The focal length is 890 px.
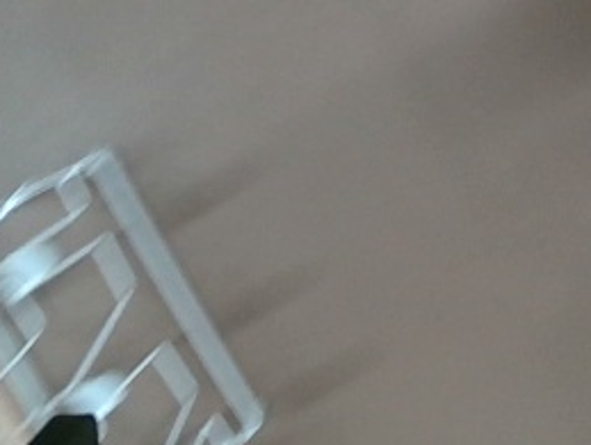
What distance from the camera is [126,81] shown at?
631 mm

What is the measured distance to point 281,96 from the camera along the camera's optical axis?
0.624 meters

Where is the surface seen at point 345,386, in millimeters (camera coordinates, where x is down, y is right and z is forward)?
(119, 39, 662)

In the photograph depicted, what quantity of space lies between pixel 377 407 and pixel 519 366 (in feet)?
0.356

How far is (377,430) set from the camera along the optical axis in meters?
0.667

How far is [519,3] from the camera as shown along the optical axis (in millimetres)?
598

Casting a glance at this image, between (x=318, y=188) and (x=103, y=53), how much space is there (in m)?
0.176

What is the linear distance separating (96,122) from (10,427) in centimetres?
22.7

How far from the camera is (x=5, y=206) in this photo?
65.1 cm

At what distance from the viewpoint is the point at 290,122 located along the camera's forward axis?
24.70 inches

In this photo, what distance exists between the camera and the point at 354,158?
62.9 cm

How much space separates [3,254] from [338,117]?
0.255 meters

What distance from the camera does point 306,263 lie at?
646mm

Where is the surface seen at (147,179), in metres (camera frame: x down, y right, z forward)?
(-0.032, -0.102, 0.643)

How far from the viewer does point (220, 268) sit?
25.66 inches

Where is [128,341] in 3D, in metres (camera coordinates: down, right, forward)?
(0.083, -0.116, 0.664)

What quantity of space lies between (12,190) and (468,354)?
0.346m

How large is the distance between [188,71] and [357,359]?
23.9 cm
